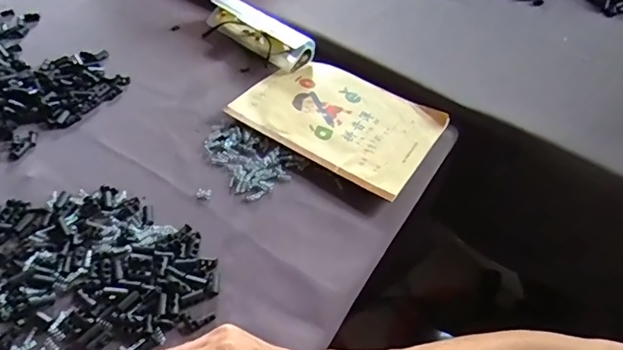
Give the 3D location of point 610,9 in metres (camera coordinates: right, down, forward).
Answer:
(0.496, -0.275, 0.773)

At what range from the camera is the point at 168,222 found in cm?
42.2

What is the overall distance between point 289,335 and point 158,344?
99 mm

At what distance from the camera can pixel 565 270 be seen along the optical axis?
2.038 feet

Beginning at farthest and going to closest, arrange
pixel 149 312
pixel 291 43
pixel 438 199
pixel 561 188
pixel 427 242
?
pixel 427 242
pixel 438 199
pixel 291 43
pixel 561 188
pixel 149 312

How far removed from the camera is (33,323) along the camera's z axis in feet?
1.155

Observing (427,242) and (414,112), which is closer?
(414,112)

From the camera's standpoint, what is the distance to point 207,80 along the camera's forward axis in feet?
1.793

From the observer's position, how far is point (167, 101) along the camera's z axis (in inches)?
20.75

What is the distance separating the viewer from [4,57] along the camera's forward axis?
1.754 ft

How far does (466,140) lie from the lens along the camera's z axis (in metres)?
0.562

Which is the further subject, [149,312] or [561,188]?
[561,188]

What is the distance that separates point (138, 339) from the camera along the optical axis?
350 millimetres

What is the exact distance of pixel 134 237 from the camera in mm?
406

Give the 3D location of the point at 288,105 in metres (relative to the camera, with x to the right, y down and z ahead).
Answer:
(-0.026, -0.077, 0.521)

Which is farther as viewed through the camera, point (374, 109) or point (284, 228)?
point (374, 109)

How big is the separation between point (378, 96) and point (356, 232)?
7.27 inches

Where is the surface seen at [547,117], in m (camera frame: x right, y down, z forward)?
(0.417, -0.101, 0.823)

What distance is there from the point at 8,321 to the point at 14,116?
8.92 inches

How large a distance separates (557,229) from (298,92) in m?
0.364

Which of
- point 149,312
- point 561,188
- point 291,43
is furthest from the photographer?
point 291,43

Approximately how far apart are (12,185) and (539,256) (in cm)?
62.9
